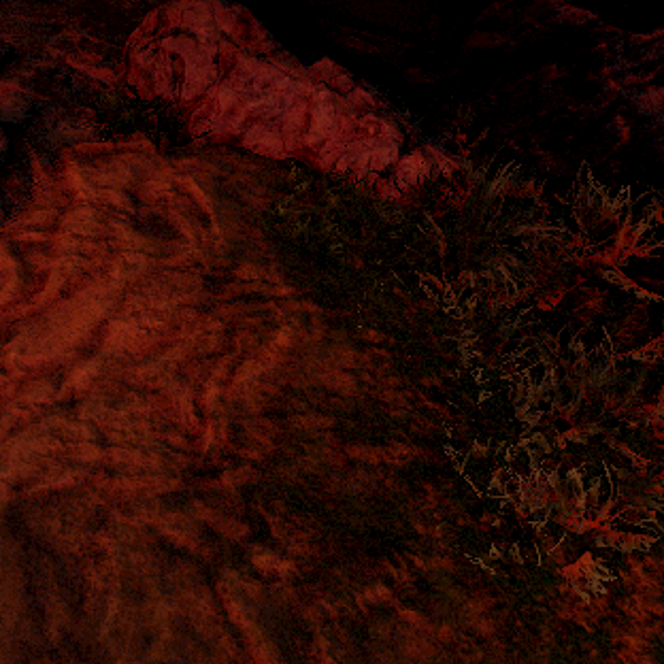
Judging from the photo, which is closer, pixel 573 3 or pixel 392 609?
pixel 392 609

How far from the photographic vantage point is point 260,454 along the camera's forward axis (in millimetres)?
1867

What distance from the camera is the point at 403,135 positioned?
2.83 m

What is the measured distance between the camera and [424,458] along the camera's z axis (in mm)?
1952

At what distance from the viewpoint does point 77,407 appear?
1898mm

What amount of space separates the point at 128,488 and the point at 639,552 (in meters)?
1.31

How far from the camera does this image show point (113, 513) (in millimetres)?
1723

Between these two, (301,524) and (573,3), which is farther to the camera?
(573,3)

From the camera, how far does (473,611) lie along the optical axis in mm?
1725

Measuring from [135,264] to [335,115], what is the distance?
3.74ft

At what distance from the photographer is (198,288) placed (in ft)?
7.36

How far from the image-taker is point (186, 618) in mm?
1585

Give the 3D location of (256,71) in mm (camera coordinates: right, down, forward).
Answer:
(-335, -1155, 2848)

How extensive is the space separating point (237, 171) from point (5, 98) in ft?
3.20

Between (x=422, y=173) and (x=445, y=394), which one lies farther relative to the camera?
(x=422, y=173)

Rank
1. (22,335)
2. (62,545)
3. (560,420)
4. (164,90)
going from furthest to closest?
(164,90), (560,420), (22,335), (62,545)

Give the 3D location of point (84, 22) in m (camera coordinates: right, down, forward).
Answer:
(-1.34, -1.68, 3.41)

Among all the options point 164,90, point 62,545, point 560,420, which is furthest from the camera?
point 164,90

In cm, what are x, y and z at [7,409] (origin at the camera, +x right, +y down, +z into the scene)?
(-88, 20, 186)

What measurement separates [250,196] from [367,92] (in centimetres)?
76

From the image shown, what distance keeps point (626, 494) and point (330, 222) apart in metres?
1.26

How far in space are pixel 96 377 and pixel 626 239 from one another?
186 cm

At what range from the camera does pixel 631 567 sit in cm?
186
